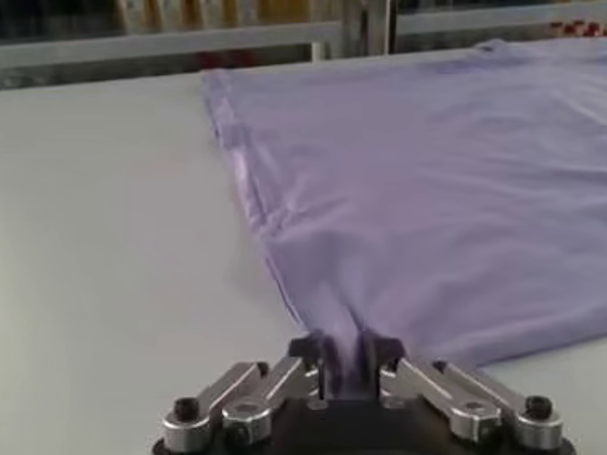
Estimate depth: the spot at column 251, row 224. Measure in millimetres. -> The range from the camera to the spot at column 251, row 224 is 320 mm.
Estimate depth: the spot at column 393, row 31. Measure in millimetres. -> The range from the camera to the spot at column 393, row 31 is 1034 mm.
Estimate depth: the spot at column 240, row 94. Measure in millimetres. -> The range from the camera to the spot at column 240, row 94 is 513 mm.
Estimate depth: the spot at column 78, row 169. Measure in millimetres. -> The range from the camera to the spot at column 78, row 169 is 391 mm.
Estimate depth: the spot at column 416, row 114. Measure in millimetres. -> The range from the camera to the spot at column 416, row 114 is 462 mm.
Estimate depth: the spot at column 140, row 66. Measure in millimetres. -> The range from the camera to the spot at column 140, row 66 is 1205 mm.
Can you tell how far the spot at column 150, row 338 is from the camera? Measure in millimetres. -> The estimated depth of the spot at column 150, row 338 from the camera is 247 mm.
